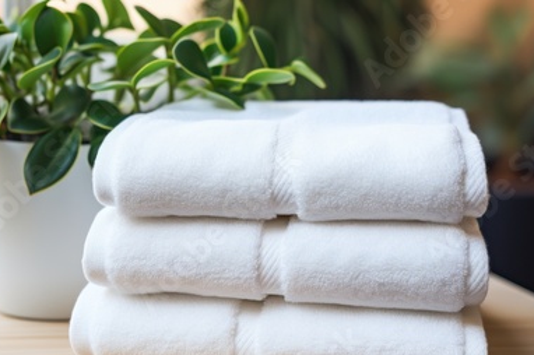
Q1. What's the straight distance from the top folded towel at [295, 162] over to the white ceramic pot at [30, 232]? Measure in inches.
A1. 9.3 in.

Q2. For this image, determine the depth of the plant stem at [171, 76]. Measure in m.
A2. 0.952 m.

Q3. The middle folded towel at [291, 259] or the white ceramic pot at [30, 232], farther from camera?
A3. The white ceramic pot.

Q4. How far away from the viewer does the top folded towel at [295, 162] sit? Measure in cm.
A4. 77.3 cm.

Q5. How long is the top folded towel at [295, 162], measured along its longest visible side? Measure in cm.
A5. 23.2 cm.

